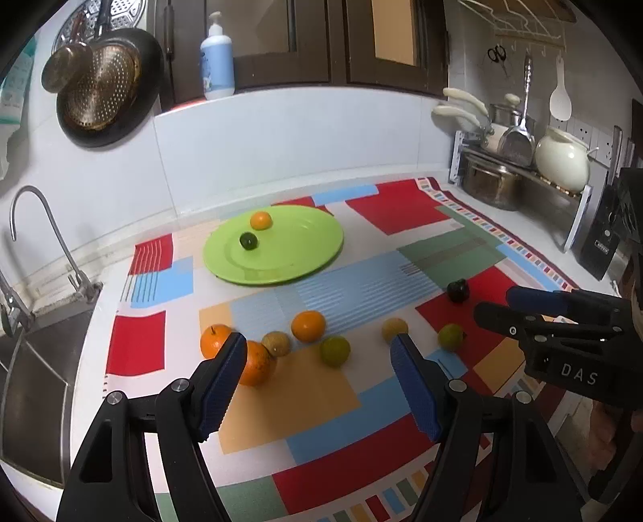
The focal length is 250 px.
The distance from the dark plum near <458, 290> to the dark fruit near <248, 240> is 301 mm.
Seen from the camera, the dark plum near <458, 290> lies at a depth of 264 mm.
The camera is separated from the green fruit near <449, 336> by 214 mm.
The Euclidean distance from the green fruit near <449, 336> to the green plate near <297, 257> measures 229 mm.
Out of the dark fruit near <248, 240> and the spot at pixel <362, 378>, the one further from the camera is the dark fruit near <248, 240>.
In the real scene, the spot at pixel <492, 222> and the spot at pixel <250, 417> are separated by 565 mm, point to point.
The green plate near <297, 257> is at a depth of 354 mm.
